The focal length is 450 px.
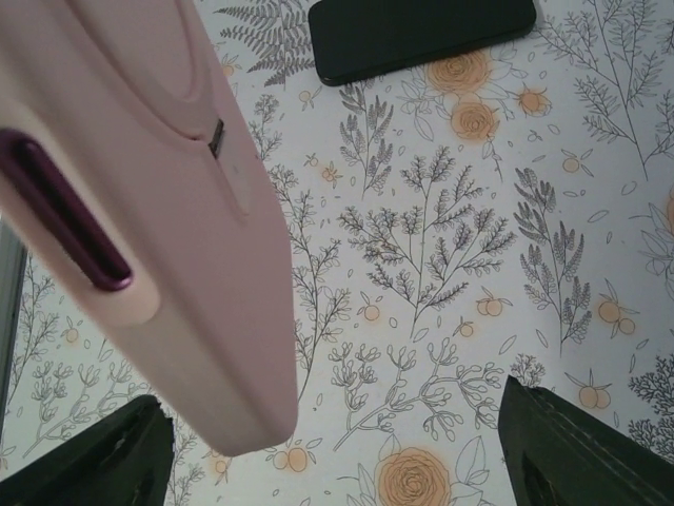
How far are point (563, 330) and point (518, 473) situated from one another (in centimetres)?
17.9

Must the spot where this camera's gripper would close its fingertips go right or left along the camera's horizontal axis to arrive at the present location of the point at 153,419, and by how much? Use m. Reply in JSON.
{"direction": "left", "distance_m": 0.038}

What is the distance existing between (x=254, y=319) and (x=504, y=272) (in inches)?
8.71

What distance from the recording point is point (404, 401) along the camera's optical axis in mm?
253

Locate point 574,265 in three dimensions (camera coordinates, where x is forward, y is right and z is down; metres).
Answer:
(0.255, 0.135, 0.007)

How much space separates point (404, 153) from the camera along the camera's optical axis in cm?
29.3

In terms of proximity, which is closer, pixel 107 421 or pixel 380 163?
pixel 107 421

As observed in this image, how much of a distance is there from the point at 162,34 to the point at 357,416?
23.1 centimetres

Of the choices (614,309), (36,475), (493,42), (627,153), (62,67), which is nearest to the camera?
(62,67)

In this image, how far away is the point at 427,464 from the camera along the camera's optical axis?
0.795 ft

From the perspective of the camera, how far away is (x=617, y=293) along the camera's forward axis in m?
0.25

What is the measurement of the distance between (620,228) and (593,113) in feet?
0.24

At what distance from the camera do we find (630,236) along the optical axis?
0.833ft

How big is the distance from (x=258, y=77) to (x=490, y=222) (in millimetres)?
194

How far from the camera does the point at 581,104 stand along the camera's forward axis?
279mm

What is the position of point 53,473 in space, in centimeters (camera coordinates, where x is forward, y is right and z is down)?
(6.2, -3.9, 3.1)

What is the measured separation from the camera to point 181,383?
0.190 ft

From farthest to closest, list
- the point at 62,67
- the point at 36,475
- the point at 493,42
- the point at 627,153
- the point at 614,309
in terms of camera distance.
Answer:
the point at 493,42 > the point at 627,153 > the point at 614,309 > the point at 36,475 > the point at 62,67

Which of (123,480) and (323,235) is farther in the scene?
(323,235)

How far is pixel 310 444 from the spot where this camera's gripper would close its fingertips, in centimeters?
17.8

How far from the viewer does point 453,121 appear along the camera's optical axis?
0.29 m

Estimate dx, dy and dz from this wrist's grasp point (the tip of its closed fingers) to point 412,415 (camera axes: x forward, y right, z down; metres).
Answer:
(0.155, 0.040, 0.056)

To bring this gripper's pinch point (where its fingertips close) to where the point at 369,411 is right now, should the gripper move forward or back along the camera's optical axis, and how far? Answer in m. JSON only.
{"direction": "forward", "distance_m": 0.160}

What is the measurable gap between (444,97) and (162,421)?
26.9 centimetres

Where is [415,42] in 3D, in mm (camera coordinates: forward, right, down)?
(305, 53, -141)

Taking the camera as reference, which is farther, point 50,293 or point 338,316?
point 50,293

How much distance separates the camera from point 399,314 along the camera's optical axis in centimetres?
26.6
